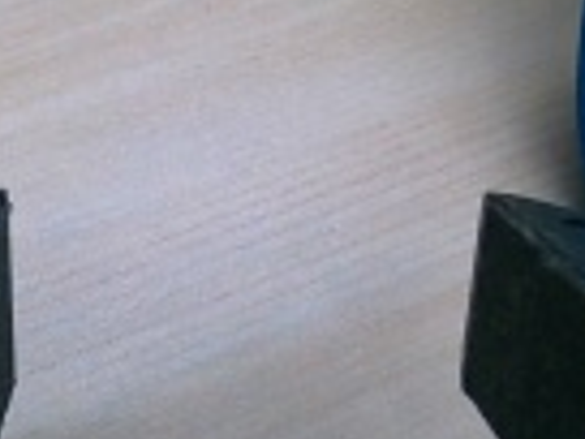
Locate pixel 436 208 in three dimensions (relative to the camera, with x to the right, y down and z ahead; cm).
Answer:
(2.2, -0.2, 15.1)

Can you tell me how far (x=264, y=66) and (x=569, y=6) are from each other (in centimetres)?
6.2

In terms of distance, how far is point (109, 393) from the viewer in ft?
0.41

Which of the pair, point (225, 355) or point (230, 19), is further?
point (230, 19)

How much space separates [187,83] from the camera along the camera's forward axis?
153 mm

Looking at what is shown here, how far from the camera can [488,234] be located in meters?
0.10

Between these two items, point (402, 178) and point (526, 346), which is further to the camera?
point (402, 178)

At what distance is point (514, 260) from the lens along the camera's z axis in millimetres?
100

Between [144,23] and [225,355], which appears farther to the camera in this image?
[144,23]

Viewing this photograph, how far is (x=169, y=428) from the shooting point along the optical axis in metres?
0.12

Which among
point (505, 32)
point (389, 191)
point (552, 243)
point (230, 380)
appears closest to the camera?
point (552, 243)

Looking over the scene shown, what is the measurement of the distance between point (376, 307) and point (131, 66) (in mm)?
56

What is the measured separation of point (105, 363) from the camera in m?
0.13

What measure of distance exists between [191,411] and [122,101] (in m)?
0.05

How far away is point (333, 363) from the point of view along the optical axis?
0.13 m

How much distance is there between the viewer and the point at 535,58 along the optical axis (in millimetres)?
173

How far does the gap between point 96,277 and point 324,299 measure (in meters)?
0.03

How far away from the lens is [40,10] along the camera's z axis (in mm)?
154

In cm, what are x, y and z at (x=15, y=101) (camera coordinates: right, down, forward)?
(-4.4, -1.9, 14.4)

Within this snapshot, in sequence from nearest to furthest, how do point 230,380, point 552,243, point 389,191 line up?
point 552,243
point 230,380
point 389,191

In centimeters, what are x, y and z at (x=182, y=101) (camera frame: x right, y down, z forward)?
(-1.8, -1.9, 15.1)

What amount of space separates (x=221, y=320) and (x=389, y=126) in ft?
0.15
